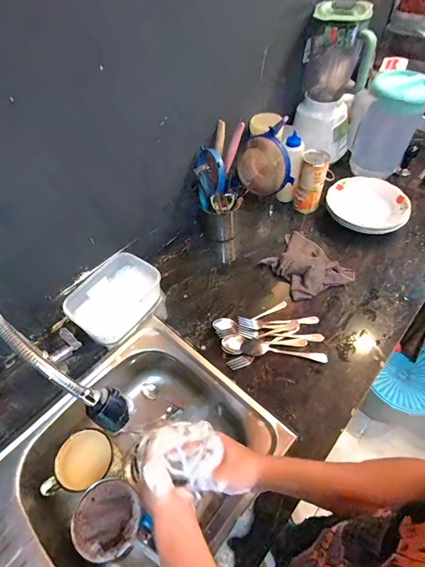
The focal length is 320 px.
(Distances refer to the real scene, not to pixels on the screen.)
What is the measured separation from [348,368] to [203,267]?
1.510ft

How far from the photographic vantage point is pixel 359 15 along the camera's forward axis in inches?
30.21

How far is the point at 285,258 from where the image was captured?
2.668 feet

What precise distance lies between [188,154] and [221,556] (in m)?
0.79

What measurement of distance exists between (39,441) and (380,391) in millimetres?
1164

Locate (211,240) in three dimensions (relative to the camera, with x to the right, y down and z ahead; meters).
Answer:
(-0.004, -0.120, 0.908)

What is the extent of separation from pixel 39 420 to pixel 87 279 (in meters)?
0.31

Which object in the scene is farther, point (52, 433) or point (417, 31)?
point (417, 31)

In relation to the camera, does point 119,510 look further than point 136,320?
No

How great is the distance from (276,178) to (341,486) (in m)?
0.56

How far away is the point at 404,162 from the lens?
3.622ft

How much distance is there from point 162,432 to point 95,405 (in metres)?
0.12

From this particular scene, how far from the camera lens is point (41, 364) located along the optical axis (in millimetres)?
395

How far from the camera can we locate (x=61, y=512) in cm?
61.9

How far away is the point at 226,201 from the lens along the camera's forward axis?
0.82 meters

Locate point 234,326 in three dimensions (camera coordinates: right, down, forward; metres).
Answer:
(0.051, 0.097, 0.732)

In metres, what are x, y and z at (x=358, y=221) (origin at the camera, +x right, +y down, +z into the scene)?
(0.433, -0.183, 0.961)

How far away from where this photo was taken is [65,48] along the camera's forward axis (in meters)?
0.65

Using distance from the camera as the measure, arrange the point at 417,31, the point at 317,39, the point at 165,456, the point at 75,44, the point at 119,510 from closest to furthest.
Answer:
the point at 165,456 < the point at 119,510 < the point at 75,44 < the point at 317,39 < the point at 417,31

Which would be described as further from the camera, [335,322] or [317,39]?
[317,39]

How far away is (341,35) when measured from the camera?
2.567ft

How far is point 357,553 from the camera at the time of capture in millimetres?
334

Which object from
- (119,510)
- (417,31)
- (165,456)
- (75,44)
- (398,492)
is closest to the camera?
(398,492)
